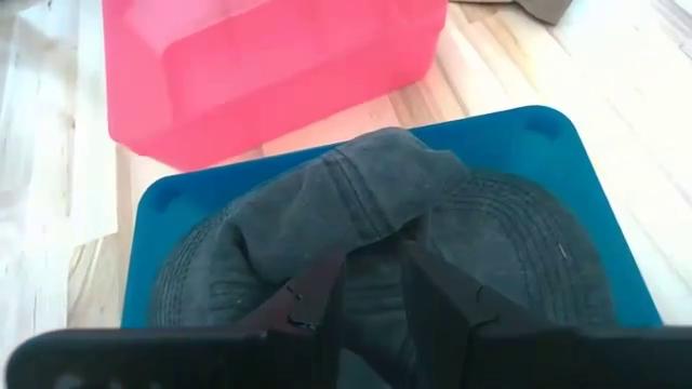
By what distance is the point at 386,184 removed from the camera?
14.0 centimetres

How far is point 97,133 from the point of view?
34.5 cm

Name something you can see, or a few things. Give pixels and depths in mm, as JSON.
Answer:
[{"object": "dark grey hat", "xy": [369, 216], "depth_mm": 136}, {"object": "pink bin", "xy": [260, 59], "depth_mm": 337}, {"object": "blue bin", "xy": [507, 135], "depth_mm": 201}]

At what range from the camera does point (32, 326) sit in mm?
282

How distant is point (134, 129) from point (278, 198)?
0.181 m

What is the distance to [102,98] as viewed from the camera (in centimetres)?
36.3

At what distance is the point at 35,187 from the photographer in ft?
1.098

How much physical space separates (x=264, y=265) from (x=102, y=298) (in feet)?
0.705

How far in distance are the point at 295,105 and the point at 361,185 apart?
153mm

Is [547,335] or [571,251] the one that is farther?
[571,251]

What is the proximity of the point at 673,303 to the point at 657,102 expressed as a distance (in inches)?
5.82

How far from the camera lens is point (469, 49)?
299mm

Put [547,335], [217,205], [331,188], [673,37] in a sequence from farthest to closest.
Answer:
1. [673,37]
2. [217,205]
3. [331,188]
4. [547,335]

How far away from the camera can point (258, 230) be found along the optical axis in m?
0.153

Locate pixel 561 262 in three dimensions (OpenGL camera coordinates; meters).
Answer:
(0.110, -0.033, -0.175)

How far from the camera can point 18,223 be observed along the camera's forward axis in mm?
322

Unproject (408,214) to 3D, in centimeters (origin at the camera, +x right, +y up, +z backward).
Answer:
(2.5, -0.7, -13.6)

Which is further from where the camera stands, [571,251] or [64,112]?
[64,112]
